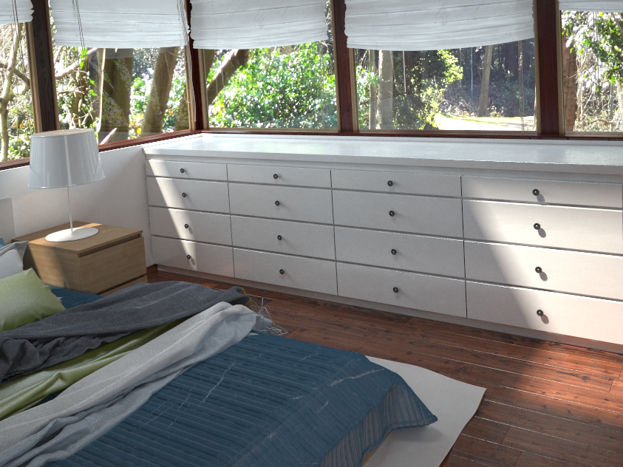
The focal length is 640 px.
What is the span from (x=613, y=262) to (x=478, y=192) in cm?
68

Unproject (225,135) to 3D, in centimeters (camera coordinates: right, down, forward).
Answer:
(-65, -73, 483)

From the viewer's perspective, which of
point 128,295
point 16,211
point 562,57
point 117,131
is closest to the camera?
point 128,295

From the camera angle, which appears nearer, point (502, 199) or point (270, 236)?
point (502, 199)

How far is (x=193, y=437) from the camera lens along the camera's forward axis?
213 centimetres

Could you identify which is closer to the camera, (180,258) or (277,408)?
(277,408)

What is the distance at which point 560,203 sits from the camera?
9.86 feet

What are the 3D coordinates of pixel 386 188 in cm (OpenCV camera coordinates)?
(41, -24, 350)

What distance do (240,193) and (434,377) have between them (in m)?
1.72

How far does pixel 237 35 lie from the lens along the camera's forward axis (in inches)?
179

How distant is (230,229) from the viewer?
4.21 metres

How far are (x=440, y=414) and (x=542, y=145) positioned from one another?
1592 mm

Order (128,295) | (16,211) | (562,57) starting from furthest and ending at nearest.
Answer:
1. (16,211)
2. (562,57)
3. (128,295)

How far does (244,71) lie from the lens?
4.73 m

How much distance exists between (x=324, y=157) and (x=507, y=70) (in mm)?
1197

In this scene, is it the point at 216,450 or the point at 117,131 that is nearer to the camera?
the point at 216,450

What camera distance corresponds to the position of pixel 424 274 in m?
3.51

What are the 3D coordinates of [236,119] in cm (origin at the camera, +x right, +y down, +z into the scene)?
(-58, -87, 489)

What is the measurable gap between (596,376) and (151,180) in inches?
118

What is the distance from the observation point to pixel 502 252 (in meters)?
3.23

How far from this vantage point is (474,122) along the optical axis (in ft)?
12.7

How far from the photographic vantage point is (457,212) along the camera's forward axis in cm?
331

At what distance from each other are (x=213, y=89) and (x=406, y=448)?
327cm
